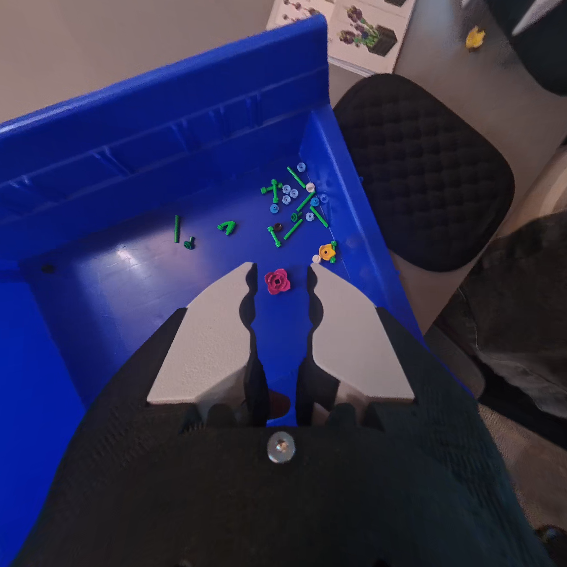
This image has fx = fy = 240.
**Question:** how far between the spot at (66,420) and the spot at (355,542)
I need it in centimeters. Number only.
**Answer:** 24.5

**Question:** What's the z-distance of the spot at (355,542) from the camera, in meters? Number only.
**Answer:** 0.038

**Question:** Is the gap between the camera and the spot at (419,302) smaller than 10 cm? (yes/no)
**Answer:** no

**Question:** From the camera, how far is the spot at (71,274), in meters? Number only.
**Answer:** 0.203

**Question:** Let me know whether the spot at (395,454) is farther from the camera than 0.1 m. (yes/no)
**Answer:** no

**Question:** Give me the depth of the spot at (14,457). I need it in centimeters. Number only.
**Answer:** 14.9

